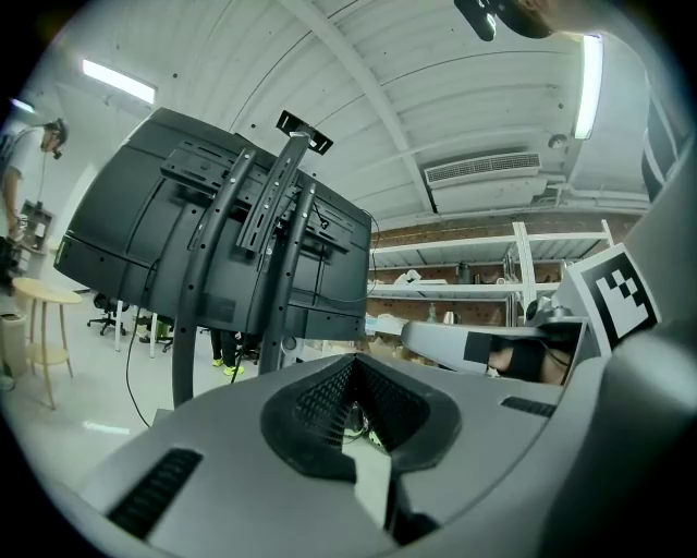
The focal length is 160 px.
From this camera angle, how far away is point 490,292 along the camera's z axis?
1183 millimetres

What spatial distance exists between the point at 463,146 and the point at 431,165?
431mm

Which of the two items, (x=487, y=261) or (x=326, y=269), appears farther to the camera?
(x=487, y=261)

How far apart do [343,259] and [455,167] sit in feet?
5.61

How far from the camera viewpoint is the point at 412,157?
1.46 metres

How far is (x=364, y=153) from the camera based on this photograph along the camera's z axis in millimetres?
1673

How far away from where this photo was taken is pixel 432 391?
5.8cm

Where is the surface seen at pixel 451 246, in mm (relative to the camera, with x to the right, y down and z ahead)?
(961, -274, 1444)

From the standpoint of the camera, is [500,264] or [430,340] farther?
[500,264]

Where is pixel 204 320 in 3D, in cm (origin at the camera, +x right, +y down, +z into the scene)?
(-37.2, 11.6, 32.3)

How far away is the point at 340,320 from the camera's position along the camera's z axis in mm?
619

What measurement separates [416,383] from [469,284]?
149.6 cm

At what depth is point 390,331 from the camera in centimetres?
149.4

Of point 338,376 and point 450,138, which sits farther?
point 450,138

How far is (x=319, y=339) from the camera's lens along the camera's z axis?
1.781ft

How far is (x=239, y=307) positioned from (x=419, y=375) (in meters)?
0.47

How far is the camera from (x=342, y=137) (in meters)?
1.51

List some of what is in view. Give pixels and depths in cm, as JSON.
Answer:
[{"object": "stand", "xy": [272, 217], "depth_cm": 43.8}]
